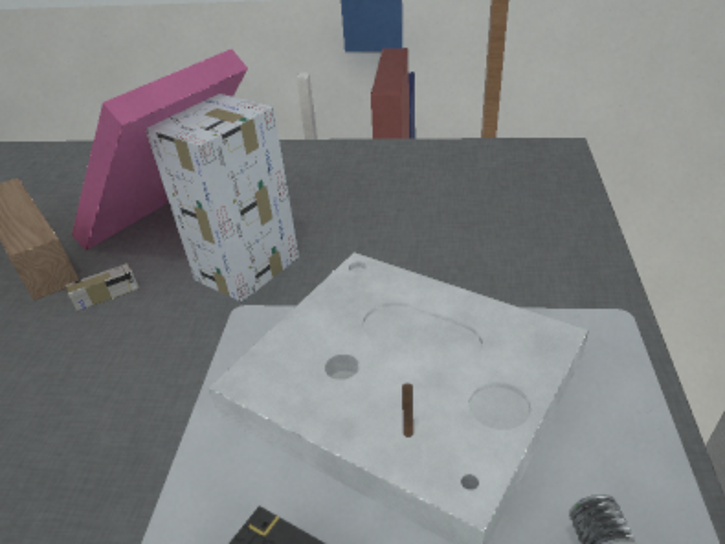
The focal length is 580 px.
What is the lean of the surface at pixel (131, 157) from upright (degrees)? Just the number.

42

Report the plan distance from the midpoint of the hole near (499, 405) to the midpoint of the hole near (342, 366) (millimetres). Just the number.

105

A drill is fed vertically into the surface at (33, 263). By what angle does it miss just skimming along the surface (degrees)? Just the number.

0

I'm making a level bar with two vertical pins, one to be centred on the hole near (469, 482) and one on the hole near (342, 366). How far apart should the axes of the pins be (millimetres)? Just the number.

116

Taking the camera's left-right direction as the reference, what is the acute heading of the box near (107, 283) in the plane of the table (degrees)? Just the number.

31

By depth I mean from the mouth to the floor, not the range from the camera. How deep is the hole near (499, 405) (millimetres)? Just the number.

5

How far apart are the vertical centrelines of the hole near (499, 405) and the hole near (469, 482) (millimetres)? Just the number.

58

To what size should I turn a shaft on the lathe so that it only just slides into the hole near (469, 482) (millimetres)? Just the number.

10

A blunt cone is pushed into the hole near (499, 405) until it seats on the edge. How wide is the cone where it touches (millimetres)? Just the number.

37

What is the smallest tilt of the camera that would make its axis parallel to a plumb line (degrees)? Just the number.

53

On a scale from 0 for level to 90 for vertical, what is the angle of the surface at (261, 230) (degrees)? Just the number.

90

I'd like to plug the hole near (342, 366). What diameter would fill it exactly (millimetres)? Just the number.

23

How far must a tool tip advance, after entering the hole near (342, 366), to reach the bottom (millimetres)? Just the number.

16

